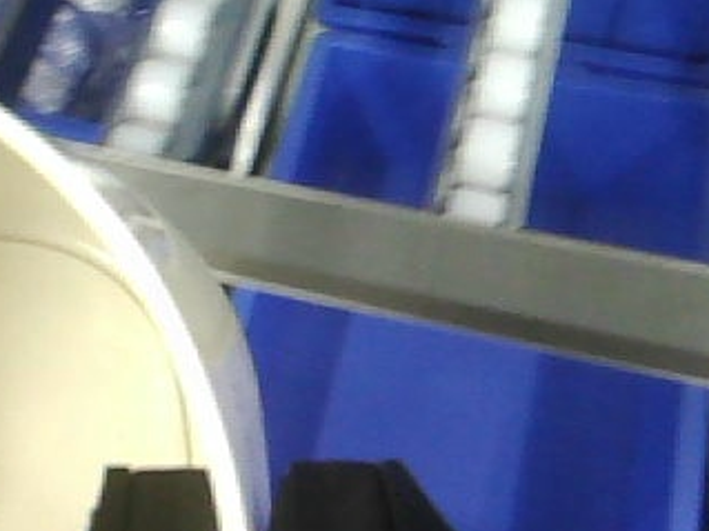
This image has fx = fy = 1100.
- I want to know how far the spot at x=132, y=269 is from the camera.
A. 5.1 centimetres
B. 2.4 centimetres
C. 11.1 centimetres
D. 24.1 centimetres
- C
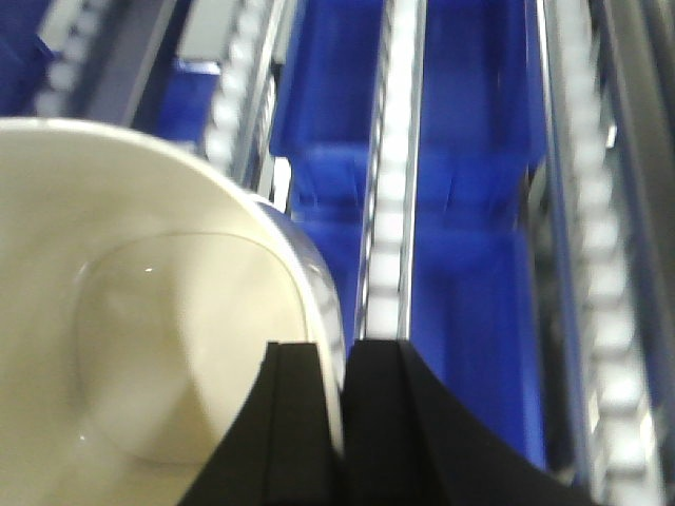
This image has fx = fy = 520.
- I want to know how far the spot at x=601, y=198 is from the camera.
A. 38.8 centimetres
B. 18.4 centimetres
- A
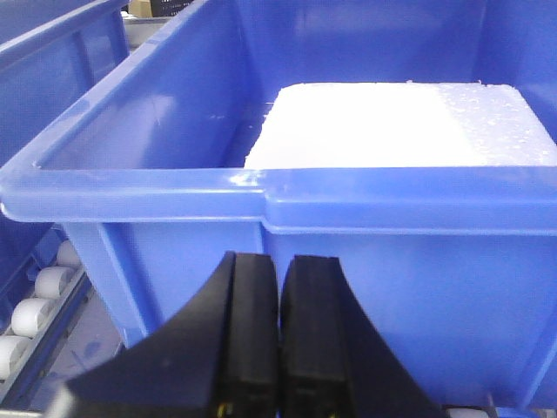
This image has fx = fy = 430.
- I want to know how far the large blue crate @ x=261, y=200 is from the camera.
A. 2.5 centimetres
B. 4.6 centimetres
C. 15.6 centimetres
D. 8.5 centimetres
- C
